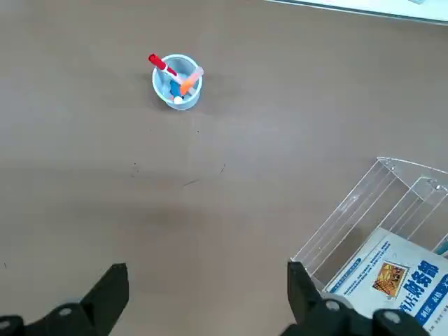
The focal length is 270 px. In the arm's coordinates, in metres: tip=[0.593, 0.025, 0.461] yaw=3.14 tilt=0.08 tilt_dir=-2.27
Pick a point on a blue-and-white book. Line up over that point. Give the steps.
Blue-and-white book: at (400, 280)
Spot straight below the gripper: (211, 183)
Gap right in the picture ≈ 0.317 m
Gap up in the picture ≈ -0.152 m
Picture right, in the arm's axes = (cos(yaw), sin(yaw)) = (cos(3.14), sin(3.14)) = (-1.000, 0.002)
Picture up, in the arm's axes = (-sin(yaw), cos(yaw)) = (-0.002, -1.000)
Move = gap right · picture right + gap up · picture up = 0.317 · (-1.000, 0.002) + (-0.152) · (-0.002, -1.000) = (-0.317, 0.153) m
Goal = tip + move = (0.593, 0.025) + (-0.317, 0.153) = (0.276, 0.178) m
Length of the move = √((-0.317)² + 0.153²) = 0.352 m
Lined up before the move (within 0.02 m)? 0.352 ≥ 0.02, so no
